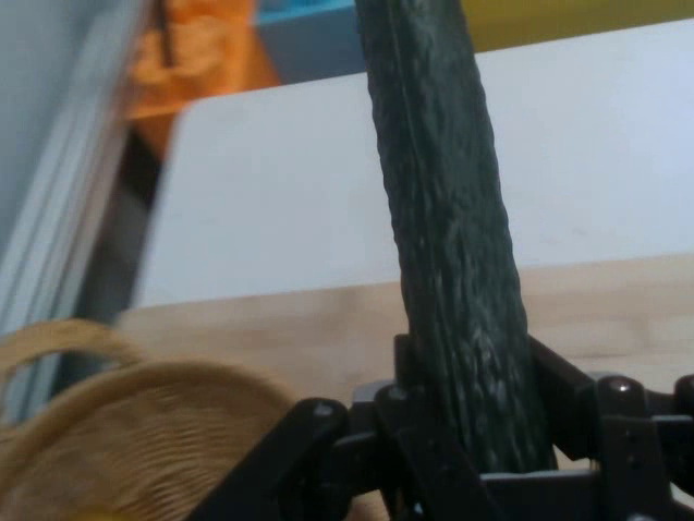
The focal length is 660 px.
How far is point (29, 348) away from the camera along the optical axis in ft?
1.286

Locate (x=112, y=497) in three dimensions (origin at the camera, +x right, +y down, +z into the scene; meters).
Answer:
(-0.140, 0.142, 0.398)

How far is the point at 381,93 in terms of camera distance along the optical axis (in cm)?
16.3

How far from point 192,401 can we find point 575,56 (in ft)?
1.353

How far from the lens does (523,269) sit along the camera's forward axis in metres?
0.446

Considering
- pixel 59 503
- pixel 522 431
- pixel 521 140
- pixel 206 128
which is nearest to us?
pixel 522 431

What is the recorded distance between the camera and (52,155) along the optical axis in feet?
2.065

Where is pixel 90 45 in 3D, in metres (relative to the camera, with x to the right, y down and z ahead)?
(-0.276, -0.233, 0.719)

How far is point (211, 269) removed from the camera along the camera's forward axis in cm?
52.3

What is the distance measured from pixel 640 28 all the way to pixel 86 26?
0.576m

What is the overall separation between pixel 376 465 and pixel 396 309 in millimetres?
323

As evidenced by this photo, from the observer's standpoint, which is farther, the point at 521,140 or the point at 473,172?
the point at 521,140

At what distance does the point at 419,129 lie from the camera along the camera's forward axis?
155mm

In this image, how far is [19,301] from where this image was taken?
0.533m

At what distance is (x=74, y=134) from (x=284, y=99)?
207mm

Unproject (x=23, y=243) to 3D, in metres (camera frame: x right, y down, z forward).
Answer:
(-0.275, -0.014, 0.566)

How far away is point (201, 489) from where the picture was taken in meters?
0.400

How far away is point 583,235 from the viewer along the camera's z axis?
456 millimetres

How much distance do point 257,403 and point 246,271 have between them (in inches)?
6.16

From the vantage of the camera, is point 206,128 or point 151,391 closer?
point 151,391

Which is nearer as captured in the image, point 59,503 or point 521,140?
point 59,503

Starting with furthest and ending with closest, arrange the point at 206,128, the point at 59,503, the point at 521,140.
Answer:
1. the point at 206,128
2. the point at 521,140
3. the point at 59,503

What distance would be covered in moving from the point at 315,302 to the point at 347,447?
0.347 metres
